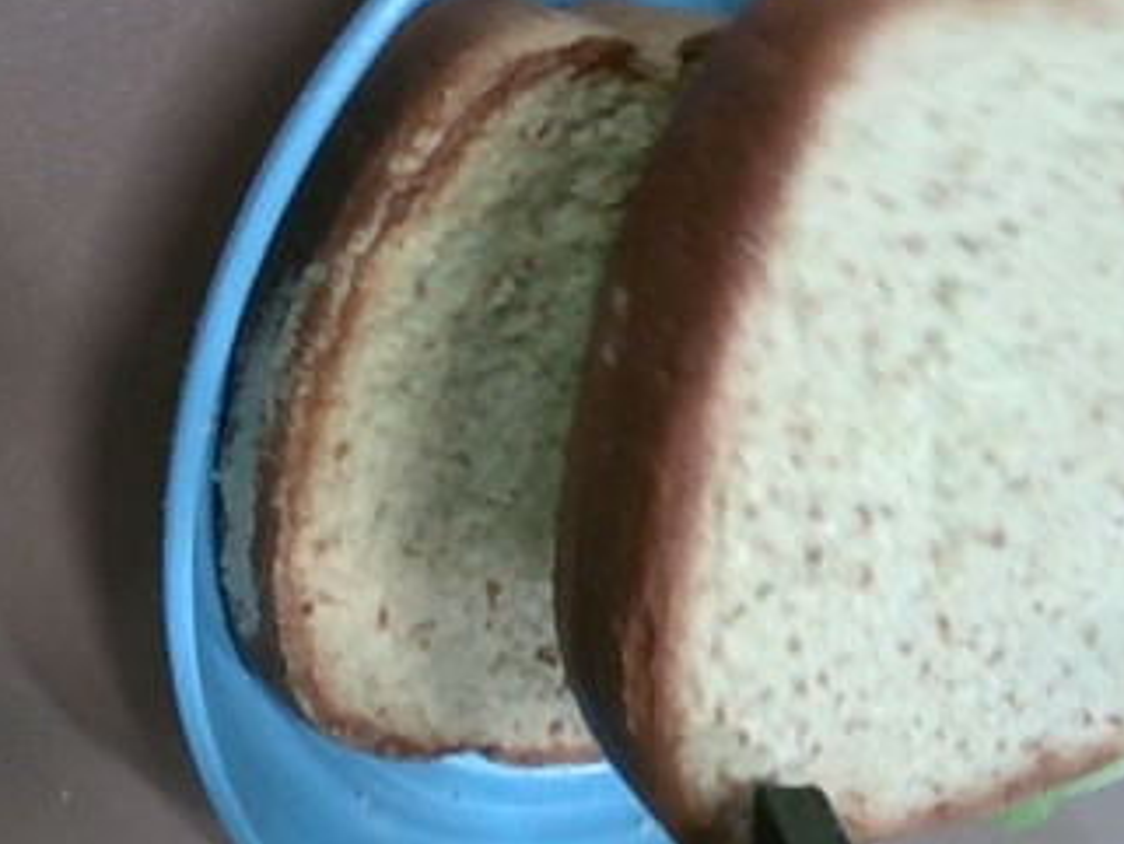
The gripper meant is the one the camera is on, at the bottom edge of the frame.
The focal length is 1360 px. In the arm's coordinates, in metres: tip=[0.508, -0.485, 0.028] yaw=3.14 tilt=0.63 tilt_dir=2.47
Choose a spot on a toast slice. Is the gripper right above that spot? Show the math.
Toast slice: at (1003, 260)
Where the gripper would land: (288, 714)
Error right in the picture: about 0.074 m
Error up in the picture: about 0.063 m
Picture right, in the arm's axes = (cos(yaw), sin(yaw)) = (cos(3.14), sin(3.14)) = (-1.000, 0.002)
Picture up, in the arm's axes = (-sin(yaw), cos(yaw)) = (-0.002, -1.000)
Move = error right * picture right + error up * picture up = 0.074 * (-1.000, 0.002) + 0.063 * (-0.002, -1.000) = (-0.074, -0.063) m
Target = tip + move = (0.508, -0.485) + (-0.074, -0.063) = (0.434, -0.548) m
Distance to move = sqrt((-0.074)^2 + (-0.063)^2) = 0.097 m
Lined up (within 0.02 m)? 0.097 >= 0.02, so no
